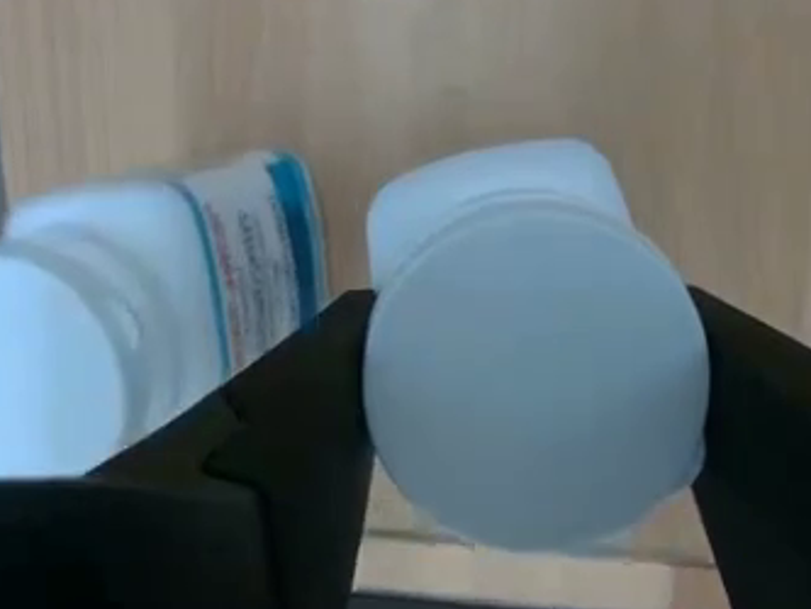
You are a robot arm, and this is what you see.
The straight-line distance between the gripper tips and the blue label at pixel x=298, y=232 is 2.8 in.
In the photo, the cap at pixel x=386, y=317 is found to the left of the gripper.
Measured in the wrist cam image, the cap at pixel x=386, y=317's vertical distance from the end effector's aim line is 0.5 in up.
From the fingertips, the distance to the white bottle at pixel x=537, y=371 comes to 1.0 in.
